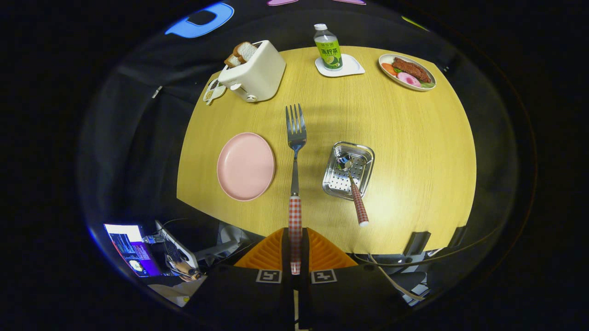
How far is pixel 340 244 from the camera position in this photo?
32.2cm

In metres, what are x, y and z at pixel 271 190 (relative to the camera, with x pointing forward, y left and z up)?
(0.394, 0.071, -0.057)

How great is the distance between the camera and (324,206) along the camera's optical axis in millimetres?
345

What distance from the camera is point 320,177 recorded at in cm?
35.4

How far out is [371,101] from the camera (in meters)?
0.32

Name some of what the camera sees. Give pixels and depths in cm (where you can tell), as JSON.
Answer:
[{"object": "wooden table", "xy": [414, 138], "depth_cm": 28.2}, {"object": "laptop", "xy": [134, 250]}, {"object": "white toaster", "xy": [255, 73], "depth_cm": 29.3}, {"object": "small dish", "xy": [213, 91], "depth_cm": 52.7}, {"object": "pink plate", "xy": [246, 166], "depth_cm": 42.3}, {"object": "spoon", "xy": [355, 195]}]

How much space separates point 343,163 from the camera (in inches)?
12.15

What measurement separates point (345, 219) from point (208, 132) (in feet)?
1.94

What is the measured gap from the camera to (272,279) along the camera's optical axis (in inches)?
2.18

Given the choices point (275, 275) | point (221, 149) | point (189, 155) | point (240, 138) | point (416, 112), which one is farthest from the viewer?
point (189, 155)

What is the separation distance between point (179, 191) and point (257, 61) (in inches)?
27.25

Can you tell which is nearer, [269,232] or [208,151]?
[269,232]

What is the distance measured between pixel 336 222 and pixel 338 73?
47.4 centimetres

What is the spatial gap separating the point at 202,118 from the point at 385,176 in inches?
29.06

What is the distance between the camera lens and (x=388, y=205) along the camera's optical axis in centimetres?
29.5

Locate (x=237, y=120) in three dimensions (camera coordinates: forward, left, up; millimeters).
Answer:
(461, 207, 201)

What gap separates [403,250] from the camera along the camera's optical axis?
26.4cm

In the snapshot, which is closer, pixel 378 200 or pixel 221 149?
pixel 378 200
